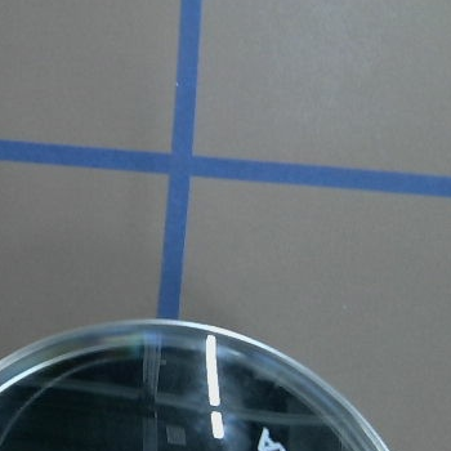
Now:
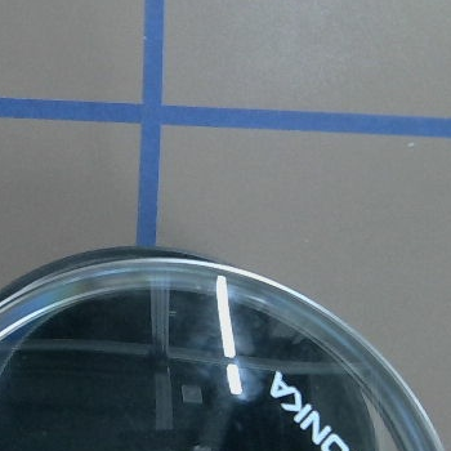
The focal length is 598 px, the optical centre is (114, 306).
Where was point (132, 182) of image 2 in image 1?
[156, 236]
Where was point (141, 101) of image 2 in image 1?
[170, 150]
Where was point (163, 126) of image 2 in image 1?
[192, 178]
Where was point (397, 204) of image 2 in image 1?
[444, 272]
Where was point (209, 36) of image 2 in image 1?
[246, 85]
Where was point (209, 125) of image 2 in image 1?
[242, 179]
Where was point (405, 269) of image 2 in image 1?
[450, 343]
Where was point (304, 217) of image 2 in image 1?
[342, 281]
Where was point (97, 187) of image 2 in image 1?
[119, 240]
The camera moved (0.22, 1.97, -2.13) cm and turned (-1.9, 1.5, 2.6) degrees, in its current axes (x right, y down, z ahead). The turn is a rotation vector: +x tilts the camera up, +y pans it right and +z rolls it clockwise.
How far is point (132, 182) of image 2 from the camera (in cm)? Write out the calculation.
In image 1: (156, 236)
Lens distortion: small
Without the rotation = (156, 236) rotated by (1.9, -1.5, -2.6) degrees = (137, 214)
Disparity in y = 214 - 182 = 32 px
Pixels from centre = 214 - 306 = -92 px
Depth = (focal length * move down - pixels from centre * move ahead) / disparity = (598 * 1.97 - (-92) * (-2.13)) / 32 = (1178.06 - 195.96) / 32 = 982.1 / 32 = 30.7 cm
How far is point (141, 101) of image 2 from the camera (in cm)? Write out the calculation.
In image 1: (170, 150)
Lens distortion: small
Without the rotation = (170, 150) rotated by (1.9, -1.5, -2.6) degrees = (147, 127)
Disparity in y = 127 - 101 = 26 px
Pixels from centre = 127 - 306 = -179 px
Depth = (focal length * move down - pixels from centre * move ahead) / disparity = (598 * 1.97 - (-179) * (-2.13)) / 26 = (1178.06 - 381.27) / 26 = 796.79 / 26 = 30.6 cm
